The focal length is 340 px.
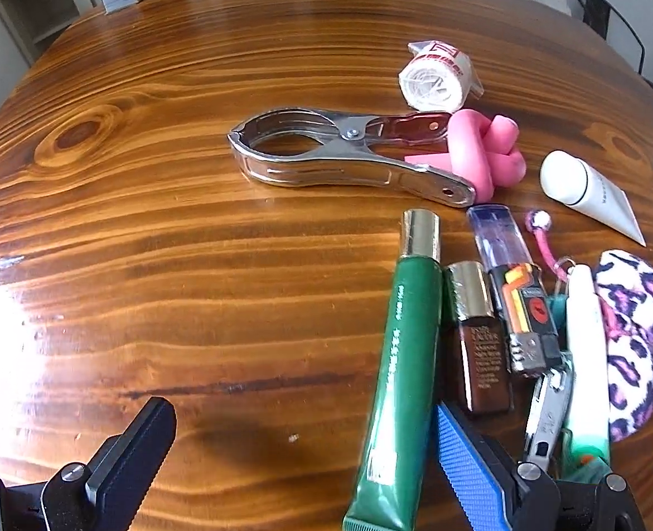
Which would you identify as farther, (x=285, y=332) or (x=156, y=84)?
(x=156, y=84)

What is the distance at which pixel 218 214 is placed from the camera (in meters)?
0.15

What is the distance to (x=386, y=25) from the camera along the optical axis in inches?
10.15

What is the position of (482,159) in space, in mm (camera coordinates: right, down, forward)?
(70, -49, 138)

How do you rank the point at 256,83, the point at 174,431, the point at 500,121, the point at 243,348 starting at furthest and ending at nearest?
1. the point at 256,83
2. the point at 500,121
3. the point at 243,348
4. the point at 174,431

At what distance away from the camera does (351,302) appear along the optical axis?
13.6cm

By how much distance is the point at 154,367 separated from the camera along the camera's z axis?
0.12m

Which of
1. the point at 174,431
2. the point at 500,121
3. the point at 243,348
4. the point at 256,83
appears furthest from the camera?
the point at 256,83

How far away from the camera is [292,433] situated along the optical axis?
0.11m

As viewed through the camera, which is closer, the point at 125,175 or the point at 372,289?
the point at 372,289

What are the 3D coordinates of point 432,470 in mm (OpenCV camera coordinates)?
(41, 75, 107)

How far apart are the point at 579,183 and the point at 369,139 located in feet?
0.39

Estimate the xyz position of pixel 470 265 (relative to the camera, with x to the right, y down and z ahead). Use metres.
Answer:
(0.056, -0.001, 0.126)

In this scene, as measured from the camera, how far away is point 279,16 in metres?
0.26

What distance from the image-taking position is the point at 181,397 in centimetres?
11.7

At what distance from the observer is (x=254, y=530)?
95 millimetres

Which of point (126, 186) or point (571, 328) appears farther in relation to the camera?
point (126, 186)

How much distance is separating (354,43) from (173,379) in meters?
0.27

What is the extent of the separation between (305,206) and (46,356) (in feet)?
0.48

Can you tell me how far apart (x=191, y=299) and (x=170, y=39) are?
272mm

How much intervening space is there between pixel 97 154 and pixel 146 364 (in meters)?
0.15

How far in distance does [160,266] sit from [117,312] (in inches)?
1.11

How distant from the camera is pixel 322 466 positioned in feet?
0.35
